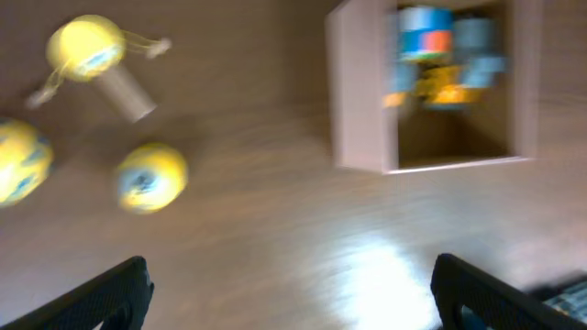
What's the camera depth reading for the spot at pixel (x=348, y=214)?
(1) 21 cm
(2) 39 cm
2

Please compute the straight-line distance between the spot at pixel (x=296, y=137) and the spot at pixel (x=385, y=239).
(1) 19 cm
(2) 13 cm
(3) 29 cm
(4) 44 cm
1

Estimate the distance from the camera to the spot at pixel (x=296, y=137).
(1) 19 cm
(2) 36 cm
2

